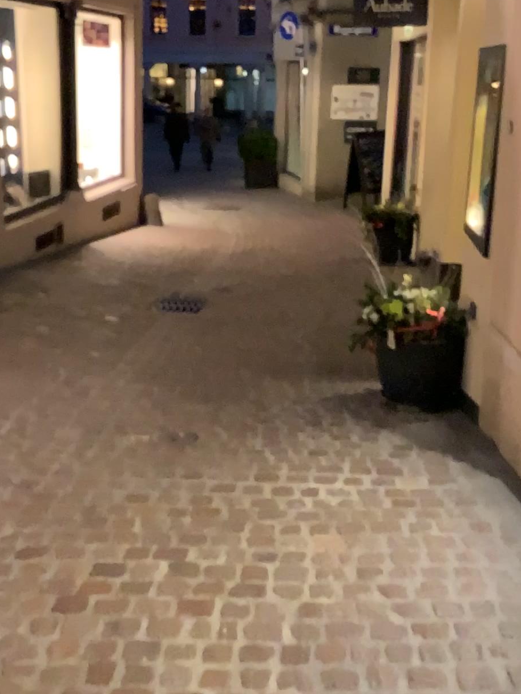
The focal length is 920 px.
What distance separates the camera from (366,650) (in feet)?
7.70

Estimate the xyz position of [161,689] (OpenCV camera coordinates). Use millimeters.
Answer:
(-237, 815, 2207)

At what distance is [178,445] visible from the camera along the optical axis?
12.7 ft

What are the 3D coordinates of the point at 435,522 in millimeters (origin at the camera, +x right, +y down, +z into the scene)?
(581, 583, 3094)

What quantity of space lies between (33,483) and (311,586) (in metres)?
1.28

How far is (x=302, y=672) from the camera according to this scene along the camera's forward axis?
226 centimetres

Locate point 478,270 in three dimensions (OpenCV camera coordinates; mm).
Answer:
(1008, -358, 4278)

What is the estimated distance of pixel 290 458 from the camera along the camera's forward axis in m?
3.73

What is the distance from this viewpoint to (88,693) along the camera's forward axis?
2.19 metres

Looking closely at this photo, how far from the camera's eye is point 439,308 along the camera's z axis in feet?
14.2

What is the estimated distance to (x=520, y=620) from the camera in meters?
2.46

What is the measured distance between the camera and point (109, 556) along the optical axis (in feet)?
9.44

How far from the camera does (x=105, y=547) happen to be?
116 inches
